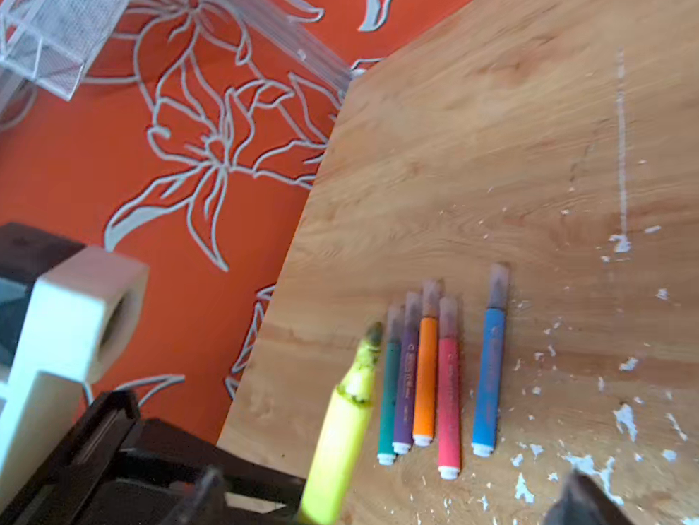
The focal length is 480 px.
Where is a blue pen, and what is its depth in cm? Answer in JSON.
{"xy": [491, 344], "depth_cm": 35.7}
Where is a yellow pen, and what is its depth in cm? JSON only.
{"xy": [350, 400], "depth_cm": 16.0}
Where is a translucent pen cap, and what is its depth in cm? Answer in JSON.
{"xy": [496, 270], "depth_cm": 38.6}
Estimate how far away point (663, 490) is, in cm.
24.4
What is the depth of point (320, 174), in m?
0.821
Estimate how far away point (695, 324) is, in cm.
26.6
